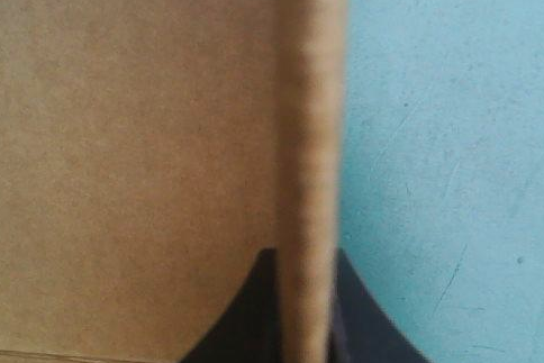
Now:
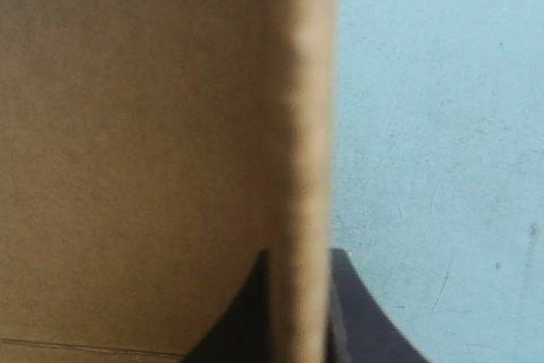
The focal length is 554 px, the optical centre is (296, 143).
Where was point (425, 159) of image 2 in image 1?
[443, 132]
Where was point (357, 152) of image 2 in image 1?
[365, 123]
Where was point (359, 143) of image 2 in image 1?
[367, 113]
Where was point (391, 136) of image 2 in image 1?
[406, 105]
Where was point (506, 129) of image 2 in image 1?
out of view
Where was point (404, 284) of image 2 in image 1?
[406, 274]
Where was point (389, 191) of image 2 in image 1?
[398, 169]
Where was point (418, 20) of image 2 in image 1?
out of view
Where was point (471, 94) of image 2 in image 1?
[507, 56]
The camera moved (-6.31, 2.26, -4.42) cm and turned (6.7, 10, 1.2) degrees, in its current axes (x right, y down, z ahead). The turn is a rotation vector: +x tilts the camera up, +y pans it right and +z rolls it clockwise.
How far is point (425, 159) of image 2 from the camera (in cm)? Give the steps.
Match in image 1: (443, 132)
Lens distortion: small
Without the rotation = (443, 132) rotated by (-6.7, -10, -1.2) degrees = (344, 194)
Shift in x = 344 - 425 = -81 px
Pixels from centre = 344 - 296 = 48 px
Depth = (focal length * move right - pixels from centre * move ahead) / shift = (554 * (-6.31) - 48 * (-4.42)) / (-81) = (-3495.74 - (-212.16)) / (-81) = -3283.58 / (-81) = 40.5 cm
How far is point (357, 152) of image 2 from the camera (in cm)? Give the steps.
Match in image 1: (365, 123)
Lens distortion: small
Without the rotation = (365, 123) rotated by (-6.7, -10, -1.2) degrees = (268, 188)
Shift in x = 268 - 357 = -89 px
Pixels from centre = 268 - 296 = -28 px
Depth = (focal length * move right - pixels from centre * move ahead) / shift = (554 * (-6.31) - (-28) * (-4.42)) / (-89) = (-3495.74 - 123.76) / (-89) = -3619.5 / (-89) = 40.7 cm
